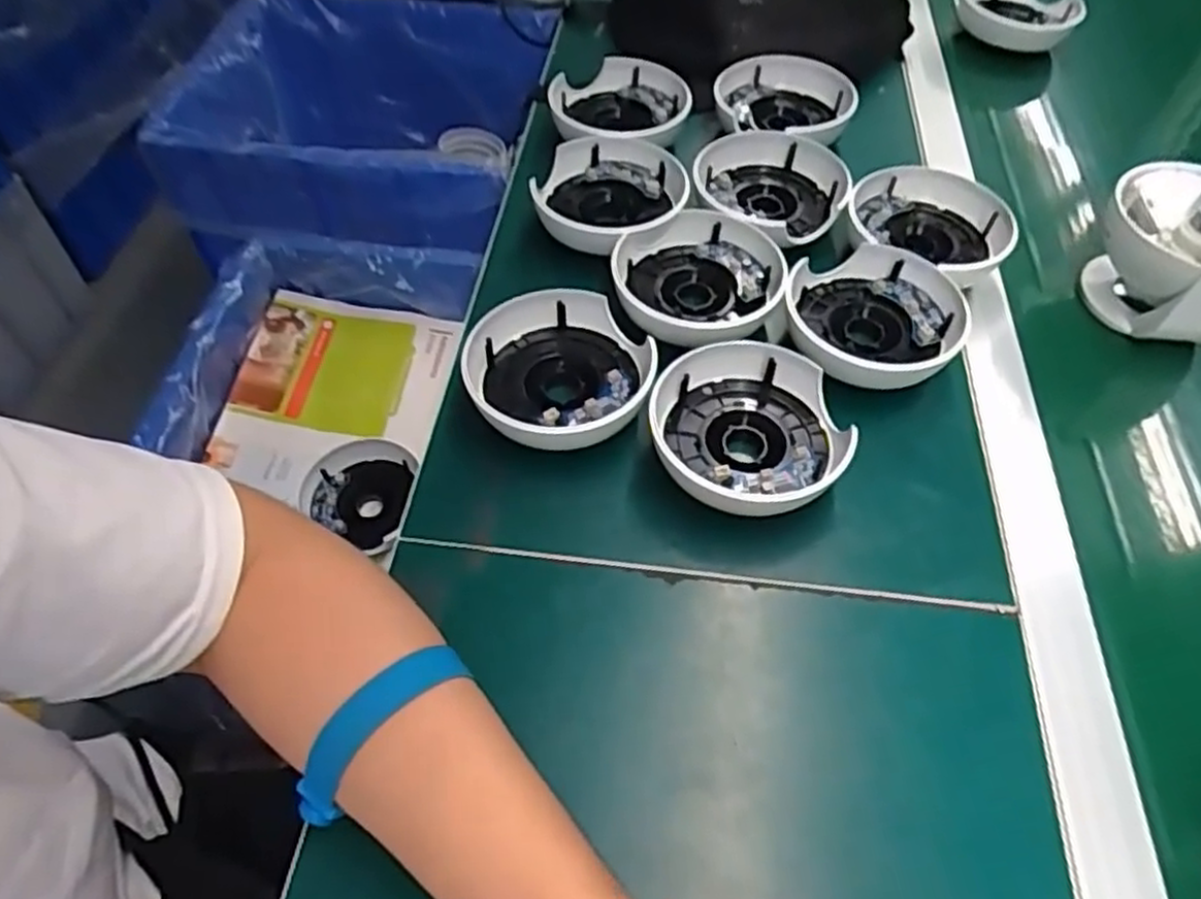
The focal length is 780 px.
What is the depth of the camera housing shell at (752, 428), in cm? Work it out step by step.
Edge pixels: (649, 428), (858, 428)
Actual size ≈ 12.6 cm
Size in the image = 858 − 649 = 209 px
Depth = focal length × actual size ÷ size in the image = 780 × 12.6 ÷ 209 = 47.0 cm
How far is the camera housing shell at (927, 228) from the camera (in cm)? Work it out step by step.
Edge pixels: (852, 187), (1013, 251)
Actual size ≈ 13.1 cm
Size in the image = √((1013 − 852)² + (251 − 187)²) = 173 px
Depth = focal length × actual size ÷ size in the image = 780 × 13.1 ÷ 173 = 59.1 cm
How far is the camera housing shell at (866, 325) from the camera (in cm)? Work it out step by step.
Edge pixels: (786, 318), (971, 318)
Actual size ≈ 12.6 cm
Size in the image = 971 − 786 = 185 px
Depth = focal length × actual size ÷ size in the image = 780 × 12.6 ÷ 185 = 53.1 cm
